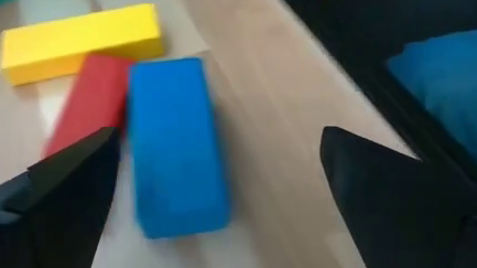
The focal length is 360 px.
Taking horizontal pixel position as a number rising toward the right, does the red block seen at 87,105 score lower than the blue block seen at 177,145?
Yes
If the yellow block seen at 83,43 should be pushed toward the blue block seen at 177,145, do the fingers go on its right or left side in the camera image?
Left
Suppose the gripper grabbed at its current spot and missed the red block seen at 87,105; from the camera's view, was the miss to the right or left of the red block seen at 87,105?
Right
